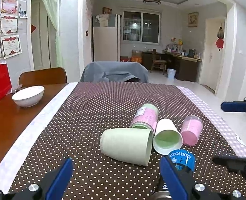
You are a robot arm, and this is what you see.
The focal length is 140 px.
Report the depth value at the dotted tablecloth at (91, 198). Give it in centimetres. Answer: around 20.8 centimetres
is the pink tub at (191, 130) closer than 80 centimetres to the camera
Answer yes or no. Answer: yes
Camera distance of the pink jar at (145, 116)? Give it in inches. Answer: around 14.4 inches
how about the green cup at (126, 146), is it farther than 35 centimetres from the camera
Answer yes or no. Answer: no
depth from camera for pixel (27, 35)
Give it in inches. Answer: around 46.3 inches
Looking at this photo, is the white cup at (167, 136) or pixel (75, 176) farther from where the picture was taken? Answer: the white cup at (167, 136)
